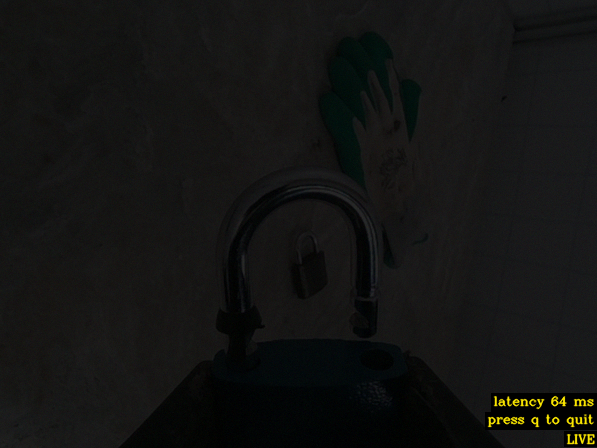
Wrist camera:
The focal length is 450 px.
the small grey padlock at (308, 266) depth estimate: 34.8 cm
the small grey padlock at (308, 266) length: 4.9 cm
